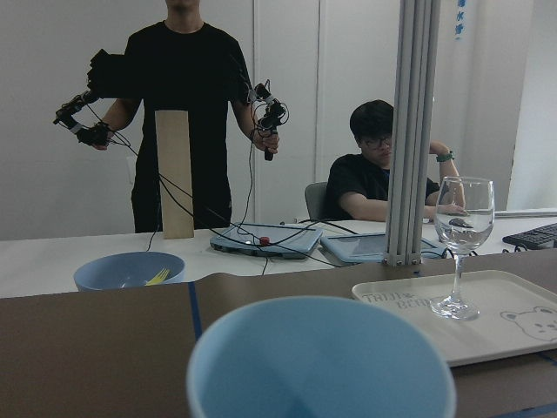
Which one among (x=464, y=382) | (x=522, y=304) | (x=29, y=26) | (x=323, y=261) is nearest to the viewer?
(x=464, y=382)

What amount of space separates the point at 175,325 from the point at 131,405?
154mm

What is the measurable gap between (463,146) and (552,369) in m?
2.355

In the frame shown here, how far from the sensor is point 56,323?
1.798ft

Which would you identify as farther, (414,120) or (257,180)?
(257,180)

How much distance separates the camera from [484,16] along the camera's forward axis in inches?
93.66

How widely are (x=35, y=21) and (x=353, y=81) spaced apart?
6.117 feet

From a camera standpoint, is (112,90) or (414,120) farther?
(112,90)

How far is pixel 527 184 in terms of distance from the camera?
2.386 metres

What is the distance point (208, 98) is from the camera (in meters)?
1.228

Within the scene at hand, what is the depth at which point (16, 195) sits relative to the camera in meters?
2.291

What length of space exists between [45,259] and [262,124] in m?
0.741

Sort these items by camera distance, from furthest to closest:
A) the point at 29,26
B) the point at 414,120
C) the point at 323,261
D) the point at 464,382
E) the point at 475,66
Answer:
the point at 475,66, the point at 29,26, the point at 323,261, the point at 414,120, the point at 464,382

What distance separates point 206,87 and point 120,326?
0.835 meters

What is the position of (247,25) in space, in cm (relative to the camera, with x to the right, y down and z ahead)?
(-18.6, -110.0, 239.7)

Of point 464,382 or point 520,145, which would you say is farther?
point 520,145

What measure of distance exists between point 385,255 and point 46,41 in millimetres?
2252

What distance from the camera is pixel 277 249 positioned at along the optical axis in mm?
1088

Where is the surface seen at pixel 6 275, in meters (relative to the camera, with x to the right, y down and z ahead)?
(-0.650, 0.153, 0.962)

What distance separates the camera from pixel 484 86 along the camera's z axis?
2.417 m

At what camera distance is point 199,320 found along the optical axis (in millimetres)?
561

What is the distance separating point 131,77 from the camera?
1130mm

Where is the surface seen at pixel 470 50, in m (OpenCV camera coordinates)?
(1.169, -0.985, 2.466)
